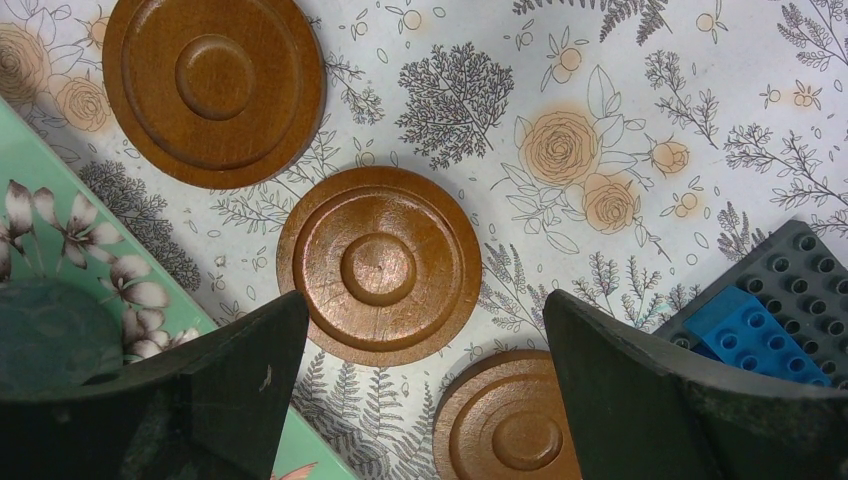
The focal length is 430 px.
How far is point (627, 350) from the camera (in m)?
0.089
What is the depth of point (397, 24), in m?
0.214
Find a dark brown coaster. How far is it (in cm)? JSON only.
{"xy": [378, 252], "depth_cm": 23.2}
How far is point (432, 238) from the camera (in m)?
0.227
